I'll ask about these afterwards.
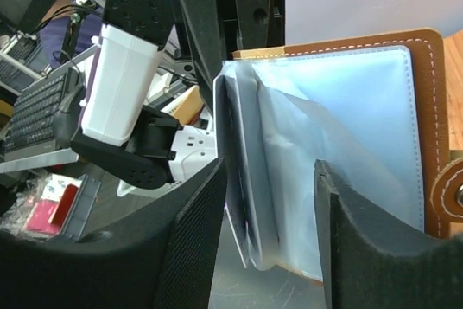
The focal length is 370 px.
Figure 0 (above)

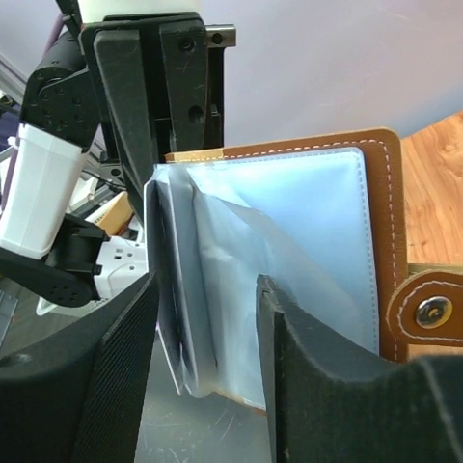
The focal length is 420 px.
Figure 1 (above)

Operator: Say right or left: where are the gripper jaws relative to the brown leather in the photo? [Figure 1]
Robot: Left
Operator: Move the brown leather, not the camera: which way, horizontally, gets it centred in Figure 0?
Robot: Left
